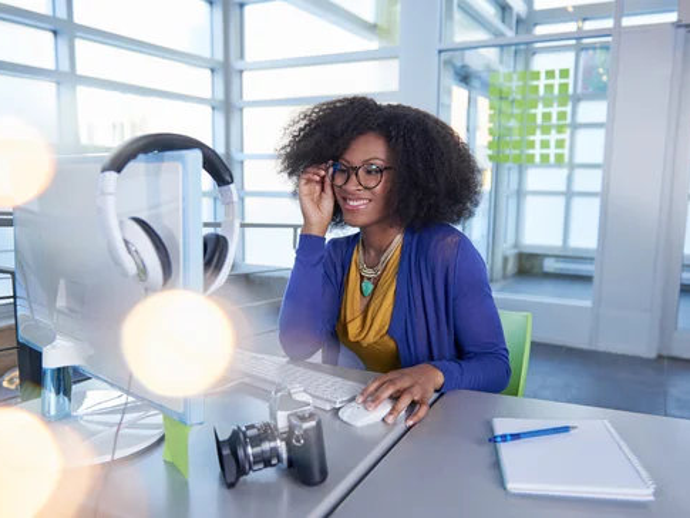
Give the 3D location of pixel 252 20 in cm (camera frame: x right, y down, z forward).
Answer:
(-99, -258, 593)

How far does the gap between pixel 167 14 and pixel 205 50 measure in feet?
2.07

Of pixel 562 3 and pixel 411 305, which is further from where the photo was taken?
pixel 562 3

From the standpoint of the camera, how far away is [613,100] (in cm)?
369

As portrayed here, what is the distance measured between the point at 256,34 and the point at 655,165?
13.9 ft

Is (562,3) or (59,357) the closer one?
(59,357)

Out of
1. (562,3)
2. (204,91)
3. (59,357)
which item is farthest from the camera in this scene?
(204,91)

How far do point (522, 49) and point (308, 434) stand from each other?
4110 mm

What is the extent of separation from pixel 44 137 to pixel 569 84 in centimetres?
407

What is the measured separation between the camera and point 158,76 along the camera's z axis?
534 cm

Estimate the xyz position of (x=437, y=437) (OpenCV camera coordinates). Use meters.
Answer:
(0.16, 0.30, 0.91)

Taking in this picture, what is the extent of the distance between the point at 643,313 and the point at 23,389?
3.68 meters

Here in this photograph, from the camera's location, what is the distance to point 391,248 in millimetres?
1538

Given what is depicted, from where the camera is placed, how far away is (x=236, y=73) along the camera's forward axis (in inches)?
239

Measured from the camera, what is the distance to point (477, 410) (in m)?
1.02

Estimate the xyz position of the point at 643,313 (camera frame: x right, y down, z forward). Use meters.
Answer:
(2.09, 0.38, 3.68)

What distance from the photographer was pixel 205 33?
5.94 metres

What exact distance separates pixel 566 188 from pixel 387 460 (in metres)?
4.00

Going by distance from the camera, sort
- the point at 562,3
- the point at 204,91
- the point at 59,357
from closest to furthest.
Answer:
the point at 59,357, the point at 562,3, the point at 204,91

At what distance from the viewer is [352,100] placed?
1.77 metres

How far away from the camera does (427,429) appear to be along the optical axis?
941 mm

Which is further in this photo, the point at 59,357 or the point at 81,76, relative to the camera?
the point at 81,76

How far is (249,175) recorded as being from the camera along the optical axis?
6260 mm
